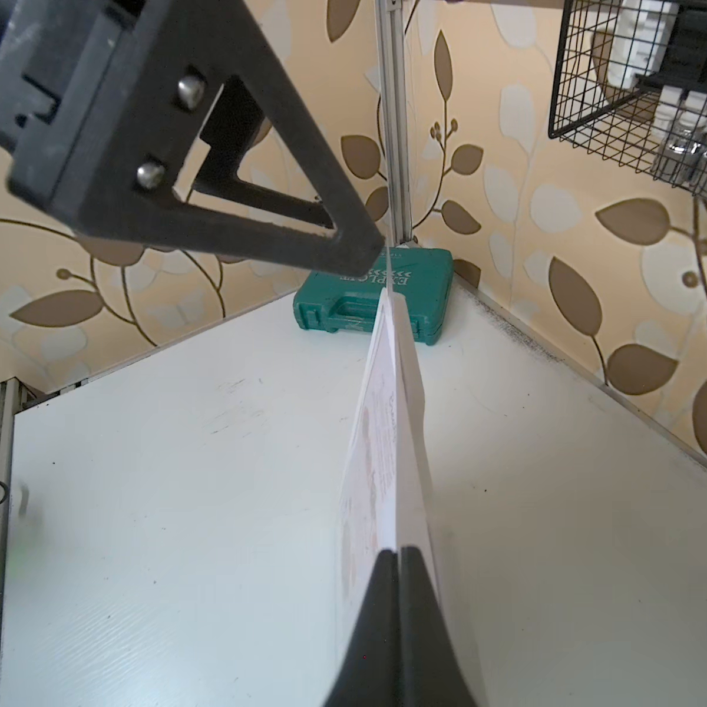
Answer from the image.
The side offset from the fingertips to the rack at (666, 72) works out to 6.1 in to the right.
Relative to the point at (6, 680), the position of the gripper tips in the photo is higher.
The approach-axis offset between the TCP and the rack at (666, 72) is 8.2 in.
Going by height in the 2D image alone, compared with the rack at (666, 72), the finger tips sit lower.
